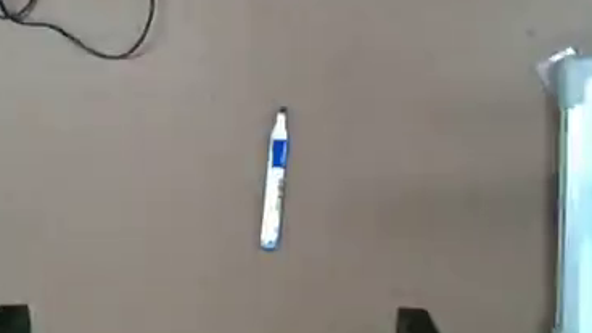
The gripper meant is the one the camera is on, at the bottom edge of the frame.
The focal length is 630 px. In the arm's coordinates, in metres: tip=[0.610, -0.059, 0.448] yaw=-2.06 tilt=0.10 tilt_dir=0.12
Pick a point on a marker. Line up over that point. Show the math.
Marker: at (275, 182)
Where the gripper would land: (276, 148)
Offset right in the picture ≈ 0.000 m
Offset up in the picture ≈ -0.032 m
Picture right, in the arm's axes = (cos(yaw), sin(yaw)) = (cos(-2.06), sin(-2.06)) = (-0.470, -0.883)
Picture up, in the arm's axes = (-sin(yaw), cos(yaw)) = (0.883, -0.470)
Move = offset right · picture right + offset up · picture up = 0.000 · (-0.470, -0.883) + (-0.032) · (0.883, -0.470) = (-0.028, 0.015) m
Target = tip + move = (0.610, -0.059) + (-0.028, 0.015) = (0.582, -0.044) m
Distance to move = √((-0.028)² + 0.015²) = 0.032 m
Lined up to begin with (within 0.02 m)? 0.032 ≥ 0.02, so no
